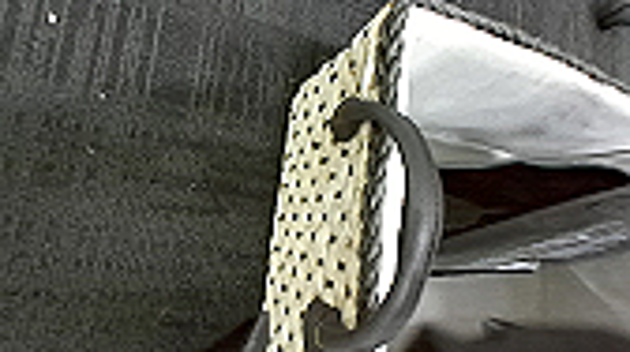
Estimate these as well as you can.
What's the camera's distance to pixel <99, 312>?
About 26.8 cm
Which is farther from the spot the photo was taken from, pixel <403, 43> or pixel <331, 117>?
Pixel <331, 117>
Verify: pixel <271, 144> has smaller depth from the camera than pixel <418, 189>. (yes/no)
No
Along the viewing direction, how far away is pixel <301, 136>?
About 29.5 cm
What is the distance between the camera and pixel <31, 35>?
About 26.6 cm
Length of the straight line joining pixel <403, 43> and pixel <99, 312>?
About 29.8 cm
